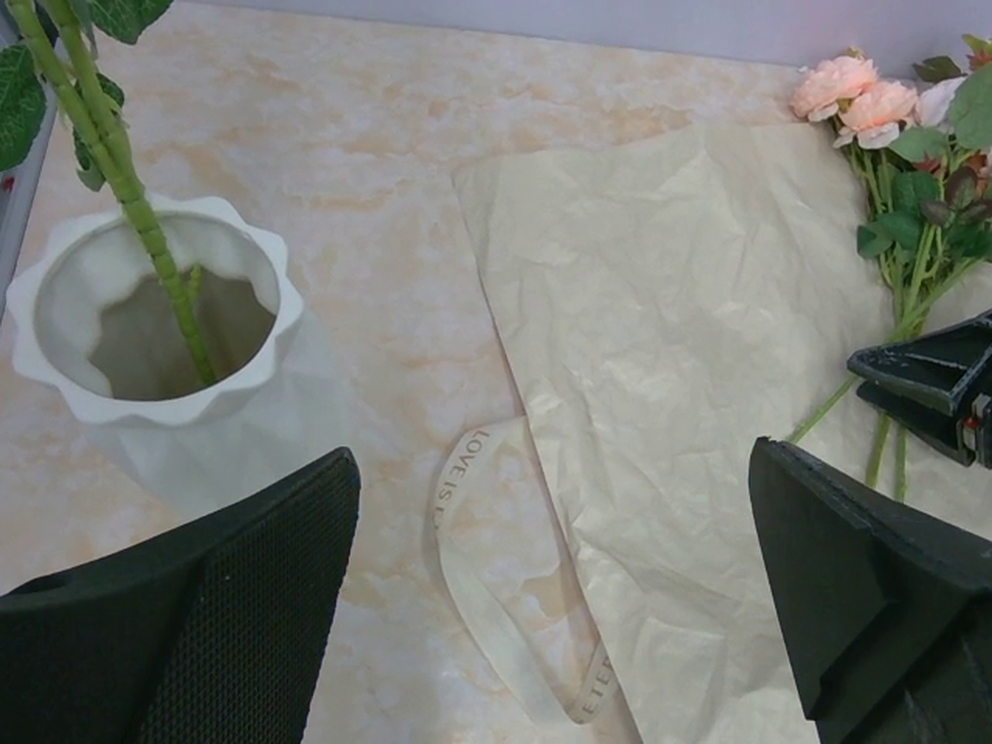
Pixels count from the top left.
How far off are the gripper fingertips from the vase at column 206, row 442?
110mm
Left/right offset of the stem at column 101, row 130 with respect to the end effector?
left by 112mm
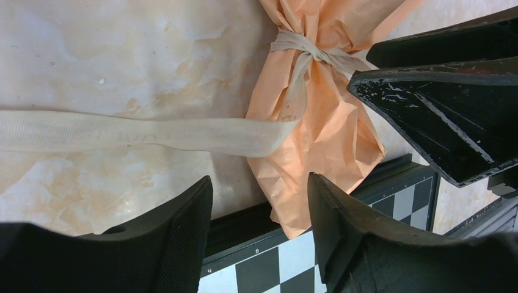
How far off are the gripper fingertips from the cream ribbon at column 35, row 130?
125mm
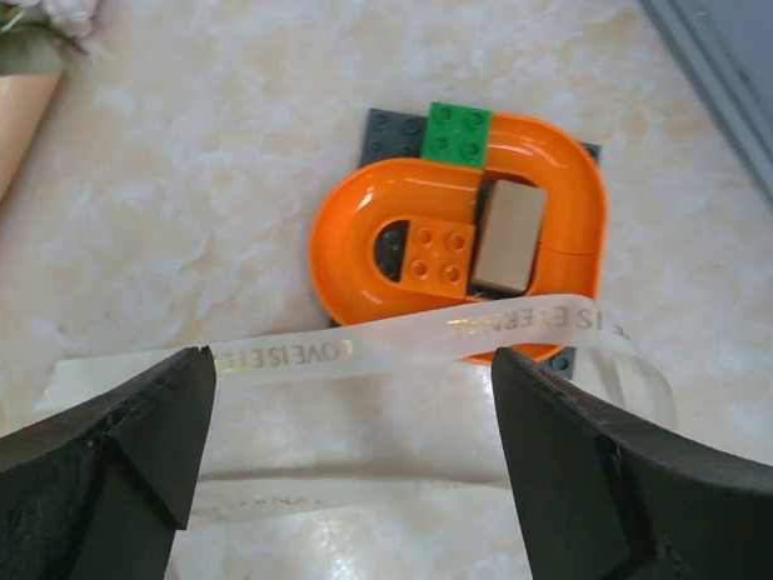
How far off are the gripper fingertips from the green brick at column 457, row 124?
168mm
